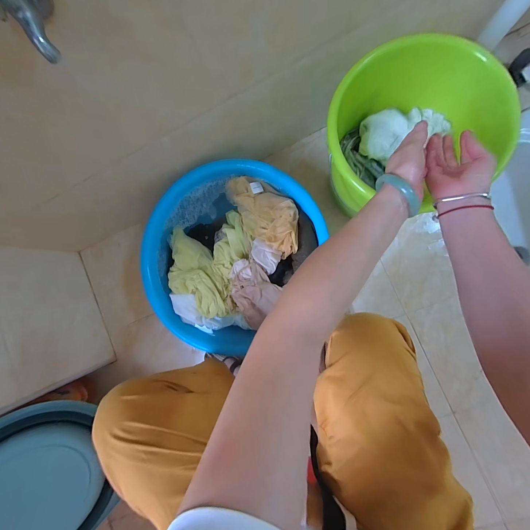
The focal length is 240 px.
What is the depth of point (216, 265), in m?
0.612
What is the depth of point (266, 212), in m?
0.586
